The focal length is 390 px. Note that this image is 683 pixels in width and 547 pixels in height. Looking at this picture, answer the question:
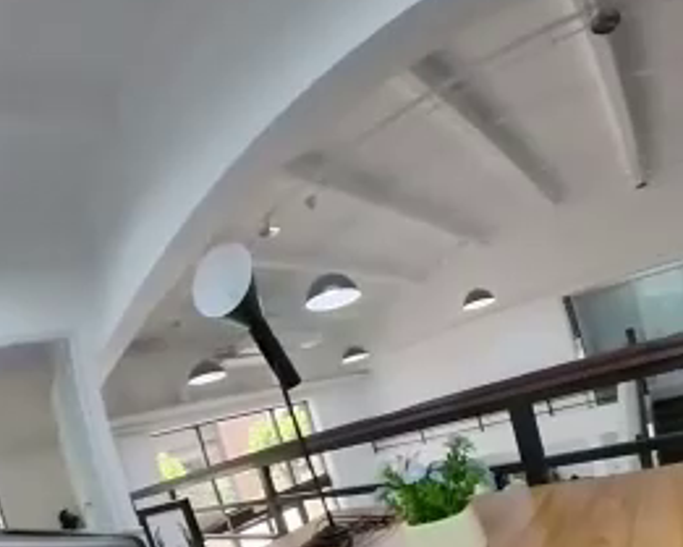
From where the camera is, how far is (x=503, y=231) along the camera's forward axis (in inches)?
247.72

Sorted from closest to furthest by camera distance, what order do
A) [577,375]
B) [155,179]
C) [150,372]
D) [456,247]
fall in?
[577,375] < [155,179] < [150,372] < [456,247]

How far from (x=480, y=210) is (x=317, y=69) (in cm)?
488.1

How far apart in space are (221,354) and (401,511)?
645.1 centimetres

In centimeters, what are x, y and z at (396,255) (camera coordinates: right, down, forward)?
(86.2, -30.8, 657.0)

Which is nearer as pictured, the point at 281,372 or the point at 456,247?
the point at 281,372

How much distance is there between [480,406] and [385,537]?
17.51 inches

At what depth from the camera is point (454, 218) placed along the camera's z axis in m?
5.96

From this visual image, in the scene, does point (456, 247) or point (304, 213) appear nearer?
point (304, 213)

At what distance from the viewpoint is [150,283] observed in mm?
2546

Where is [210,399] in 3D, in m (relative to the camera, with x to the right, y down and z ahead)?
(-2.095, 1.817, 6.106)

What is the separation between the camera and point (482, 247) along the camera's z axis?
647.8 centimetres

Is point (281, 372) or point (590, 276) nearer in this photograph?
point (281, 372)

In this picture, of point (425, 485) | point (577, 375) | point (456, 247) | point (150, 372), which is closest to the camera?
point (425, 485)

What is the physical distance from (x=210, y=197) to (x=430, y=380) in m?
5.70

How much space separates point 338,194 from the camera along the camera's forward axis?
16.173 ft

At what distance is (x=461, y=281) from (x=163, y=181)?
17.321 feet

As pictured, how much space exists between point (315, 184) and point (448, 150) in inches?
59.78

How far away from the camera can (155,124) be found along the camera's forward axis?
2428 millimetres

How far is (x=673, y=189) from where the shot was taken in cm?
466.7

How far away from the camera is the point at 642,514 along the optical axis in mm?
366

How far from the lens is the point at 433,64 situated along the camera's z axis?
3511 millimetres

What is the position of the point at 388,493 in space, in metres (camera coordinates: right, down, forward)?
(0.059, 0.328, 0.537)
